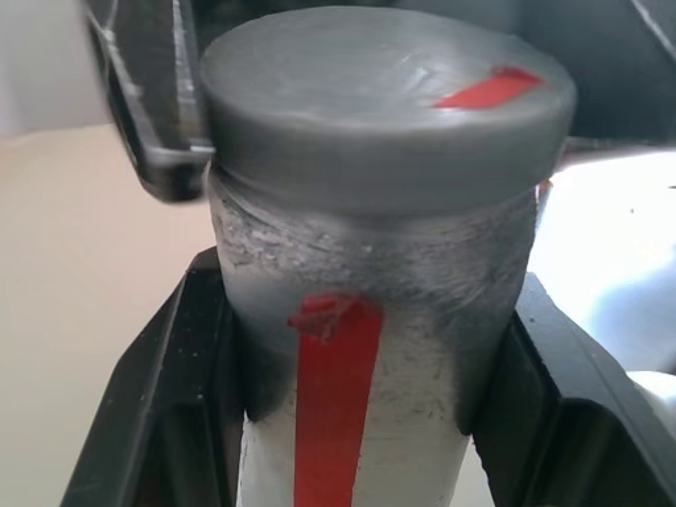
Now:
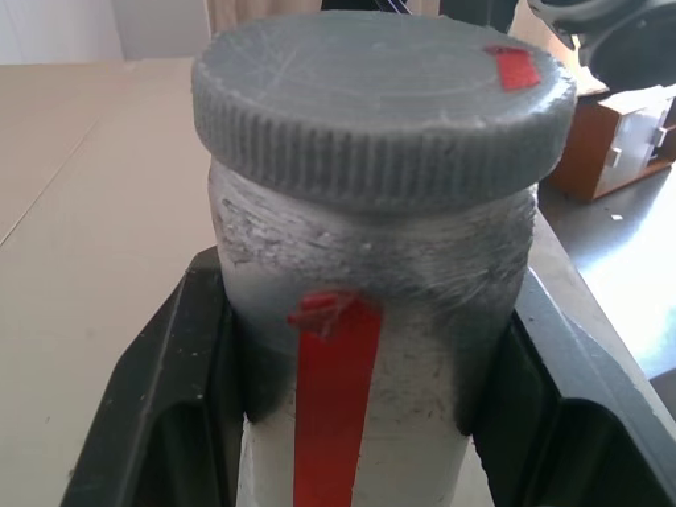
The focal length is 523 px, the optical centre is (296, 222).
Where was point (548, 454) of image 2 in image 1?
on the gripper
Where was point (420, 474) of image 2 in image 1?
on the gripper
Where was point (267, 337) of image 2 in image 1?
on the gripper
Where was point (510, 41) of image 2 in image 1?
on the gripper
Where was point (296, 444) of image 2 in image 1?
on the gripper
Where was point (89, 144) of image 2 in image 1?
out of view
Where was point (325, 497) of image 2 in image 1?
on the gripper
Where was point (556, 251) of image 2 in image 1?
hidden
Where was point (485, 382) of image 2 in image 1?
on the gripper
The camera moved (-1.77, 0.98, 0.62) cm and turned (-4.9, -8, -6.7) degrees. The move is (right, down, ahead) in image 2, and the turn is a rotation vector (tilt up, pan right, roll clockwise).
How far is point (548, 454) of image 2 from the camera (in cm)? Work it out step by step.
Match in image 1: it moves with the camera, so can't triangulate
Depth ≈ 6.3 cm
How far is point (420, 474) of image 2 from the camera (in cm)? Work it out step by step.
Match in image 1: it moves with the camera, so can't triangulate
Depth ≈ 7.8 cm
